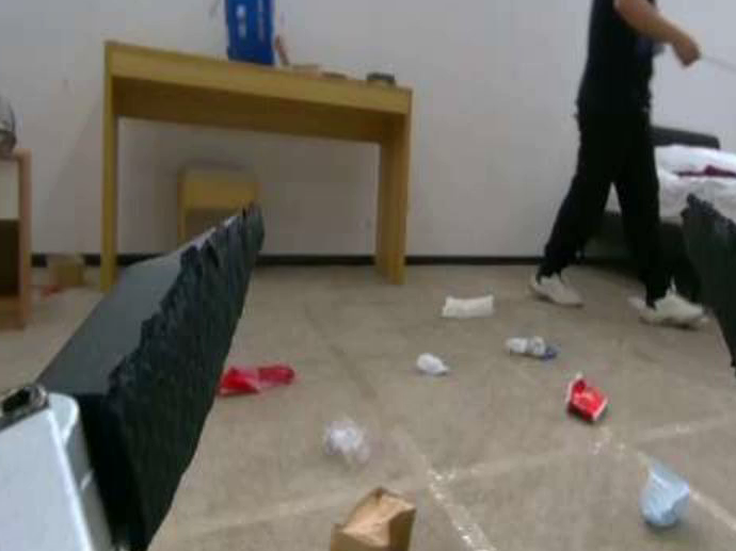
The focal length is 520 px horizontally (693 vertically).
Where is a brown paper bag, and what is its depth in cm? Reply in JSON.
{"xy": [374, 535], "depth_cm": 81.7}
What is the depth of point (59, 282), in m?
2.200
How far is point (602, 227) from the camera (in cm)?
365.4
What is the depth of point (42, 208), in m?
2.436
